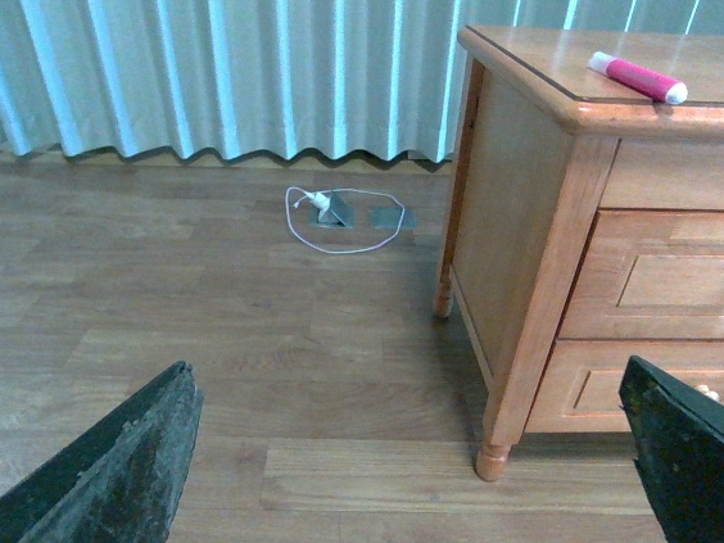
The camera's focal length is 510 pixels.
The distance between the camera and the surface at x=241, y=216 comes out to 4.3 feet.
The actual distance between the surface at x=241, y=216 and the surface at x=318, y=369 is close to 2.0 feet.
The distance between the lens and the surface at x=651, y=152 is 1.4 feet.
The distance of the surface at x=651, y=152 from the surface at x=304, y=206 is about 3.4 feet.
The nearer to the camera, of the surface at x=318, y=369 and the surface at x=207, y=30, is the surface at x=318, y=369.
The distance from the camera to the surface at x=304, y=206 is 4.5 feet.
